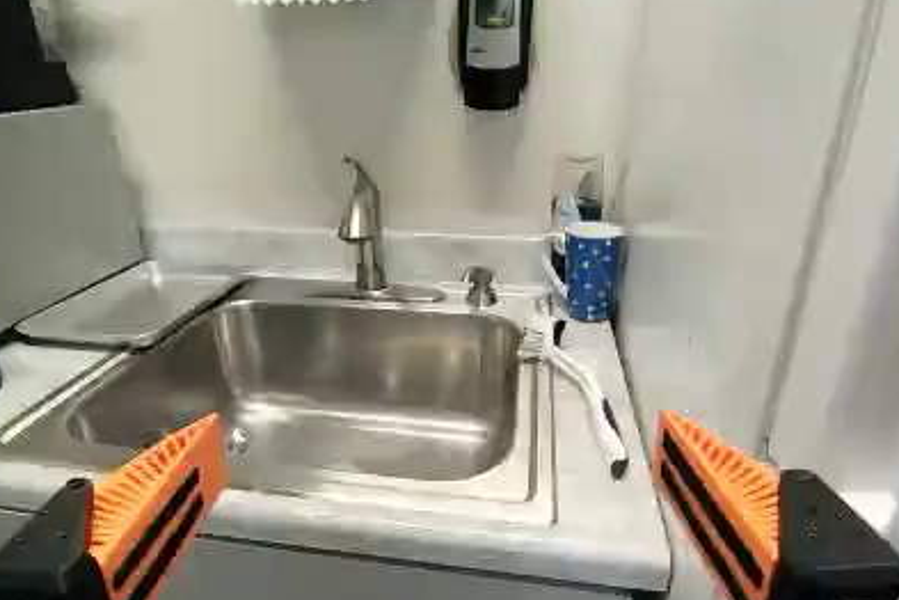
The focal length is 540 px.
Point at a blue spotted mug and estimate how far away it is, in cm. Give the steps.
Position in the image: (589, 246)
Edges: (573, 318), (586, 222)
Span in pixels = sqrt((586 - 573)^2 + (318 - 222)^2) = 97 px
Real span: about 14.6 cm
Distance from the camera = focal length * real span / span in pixels = 540 * 14.6 / 97 = 81.3 cm
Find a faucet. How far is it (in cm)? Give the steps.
Position in the image: (360, 230)
Edges: (354, 158), (366, 295)
Span in pixels = sqrt((366 - 354)^2 + (295 - 158)^2) = 138 px
Real span: about 24.5 cm
Distance from the camera = focal length * real span / span in pixels = 540 * 24.5 / 138 = 95.9 cm
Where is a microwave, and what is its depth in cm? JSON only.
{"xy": [26, 195], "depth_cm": 80.0}
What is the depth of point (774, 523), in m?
0.123
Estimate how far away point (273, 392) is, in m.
0.964
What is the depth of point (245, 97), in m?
0.960
